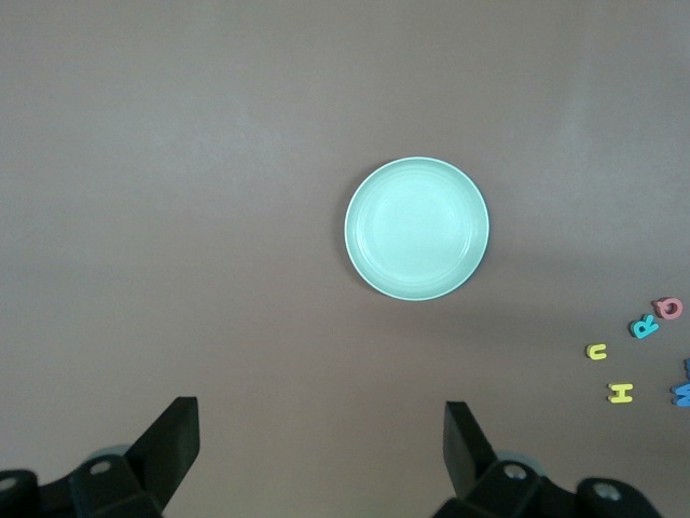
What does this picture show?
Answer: A robot gripper's two black fingers reach in from the bottom of a view of a plain greyish-brown surface, with a round mint-green plate near the middle and a few colourful letter shapes at the right.
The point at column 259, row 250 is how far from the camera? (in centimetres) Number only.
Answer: 61.2
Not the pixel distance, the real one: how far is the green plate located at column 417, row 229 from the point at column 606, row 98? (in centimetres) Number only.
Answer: 31.3
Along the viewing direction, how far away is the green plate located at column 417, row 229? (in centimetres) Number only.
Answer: 60.0
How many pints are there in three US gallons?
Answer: There are 24 US pints in three US gallons.
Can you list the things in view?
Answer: A plate, several small coloured letter shapes, a plain surface and two black gripper fingers.
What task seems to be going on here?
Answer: The gripper may be about to move the plate or the small letters, but it isn't holding anything yet.
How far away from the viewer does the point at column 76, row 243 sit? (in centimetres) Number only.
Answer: 61.4
